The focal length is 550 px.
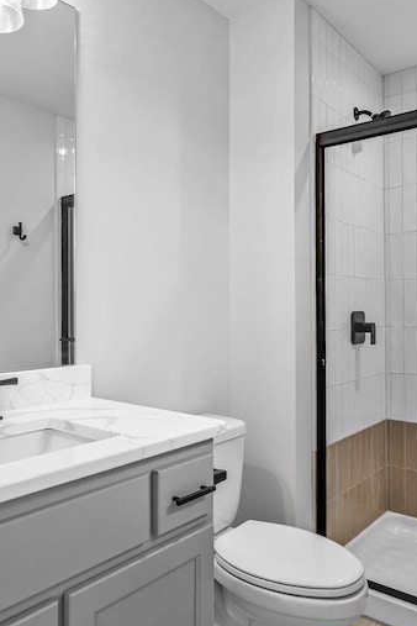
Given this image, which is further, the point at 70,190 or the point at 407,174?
the point at 407,174

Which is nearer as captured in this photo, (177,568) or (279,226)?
(177,568)

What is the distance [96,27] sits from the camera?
177 centimetres

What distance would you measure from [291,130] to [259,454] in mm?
1290

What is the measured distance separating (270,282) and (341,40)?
3.99 ft

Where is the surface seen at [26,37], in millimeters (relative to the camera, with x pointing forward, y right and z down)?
(1575, -533, -805)

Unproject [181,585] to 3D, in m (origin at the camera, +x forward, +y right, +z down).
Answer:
(1.21, -0.06, 0.59)

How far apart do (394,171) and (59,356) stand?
6.94 ft

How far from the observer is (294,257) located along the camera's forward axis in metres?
2.17

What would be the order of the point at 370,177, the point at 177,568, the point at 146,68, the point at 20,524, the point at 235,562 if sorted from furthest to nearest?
the point at 370,177
the point at 146,68
the point at 235,562
the point at 177,568
the point at 20,524

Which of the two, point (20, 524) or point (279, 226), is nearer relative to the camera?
point (20, 524)

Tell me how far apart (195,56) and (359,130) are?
0.71 metres

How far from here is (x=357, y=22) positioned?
2.43 m

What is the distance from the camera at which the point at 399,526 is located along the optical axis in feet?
9.38

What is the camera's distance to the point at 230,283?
7.71 feet

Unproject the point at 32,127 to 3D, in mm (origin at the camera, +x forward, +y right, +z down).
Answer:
(1605, -522, -549)

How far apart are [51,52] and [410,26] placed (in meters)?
1.68

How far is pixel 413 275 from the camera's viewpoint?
114 inches

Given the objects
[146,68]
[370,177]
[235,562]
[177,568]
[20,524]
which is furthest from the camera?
[370,177]

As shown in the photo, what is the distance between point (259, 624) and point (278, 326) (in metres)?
1.02

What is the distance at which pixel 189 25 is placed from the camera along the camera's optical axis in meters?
2.14

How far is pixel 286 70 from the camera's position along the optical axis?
217 cm

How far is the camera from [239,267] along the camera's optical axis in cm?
232
